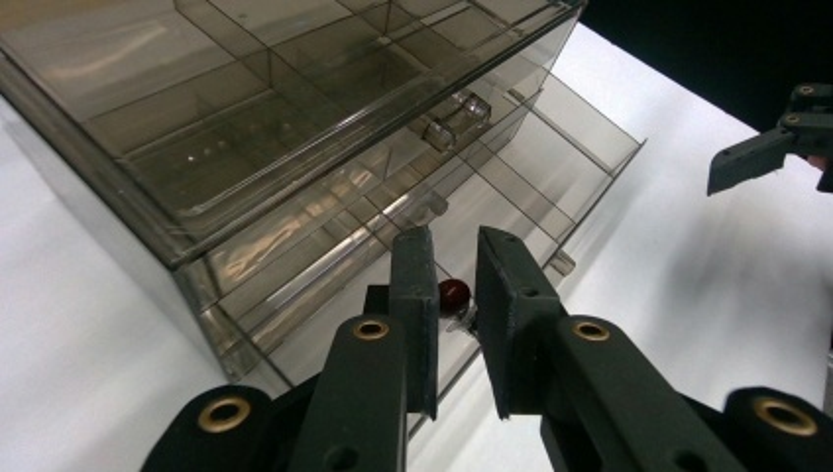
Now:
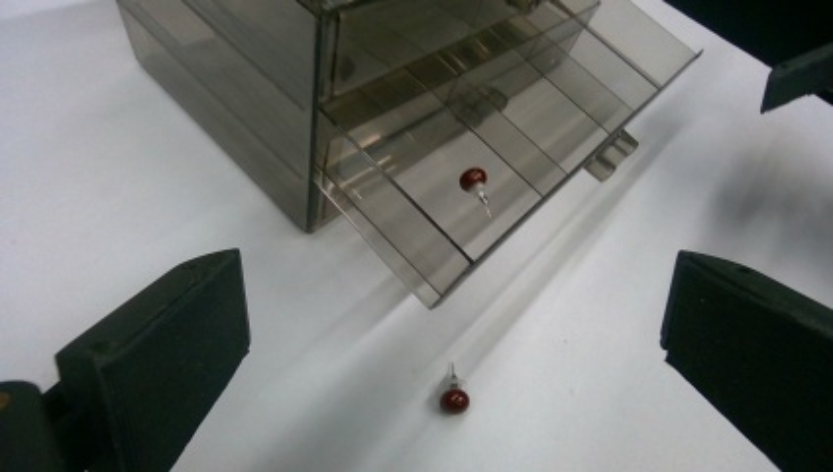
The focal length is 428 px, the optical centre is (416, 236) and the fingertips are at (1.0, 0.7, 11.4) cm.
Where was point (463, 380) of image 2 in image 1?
out of view
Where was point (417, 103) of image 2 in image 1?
[338, 248]
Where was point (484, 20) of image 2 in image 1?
[399, 161]
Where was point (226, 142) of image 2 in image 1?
[144, 287]
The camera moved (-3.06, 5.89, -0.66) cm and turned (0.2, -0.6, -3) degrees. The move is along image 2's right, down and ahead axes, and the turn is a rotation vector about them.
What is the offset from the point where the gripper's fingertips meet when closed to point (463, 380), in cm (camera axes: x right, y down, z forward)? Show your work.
Same point in image 1: out of view, so can't triangulate
Depth by eye ≈ 17.5 cm
Right of the camera = (x - centre x) × depth / focal length = (463 - 416) × 17.5 / 428 = 1.9 cm
Down from the camera = (y - centre y) × depth / focal length = (380 - 236) × 17.5 / 428 = 5.9 cm
From the fingertips = (right, down, depth) - fingertips = (1.9, 5.9, 17.5) - (1.0, 0.7, 11.4) = (0.9, 5.2, 6.1) cm
Between the fingers? no
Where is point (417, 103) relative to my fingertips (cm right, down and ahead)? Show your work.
Same point in image 1: (338, 248)
Lens distortion: small
With the camera's turn undone = (338, 248) rotated by (-0.2, 0.6, 3) degrees = (342, 245)
Disparity in y = 245 - 103 = 142 px
Pixels from centre = 245 - 236 = 9 px
Depth = (focal length × move down - pixels from centre × move ahead) / disparity = (428 × 5.89 - 9 × (-0.66)) / 142 = (2520.92 - (-5.94)) / 142 = 2526.86 / 142 = 17.8 cm
Right of the camera = (x - centre x) × depth / focal length = (417 - 416) × 17.8 / 428 = 0.0 cm
Down from the camera = (y - centre y) × depth / focal length = (103 - 236) × 17.8 / 428 = -5.5 cm
From the fingertips = (right, down, depth) - fingertips = (0.0, -5.5, 17.8) - (1.0, 0.7, 11.4) = (-1.0, -6.2, 6.4) cm
Between the fingers? no
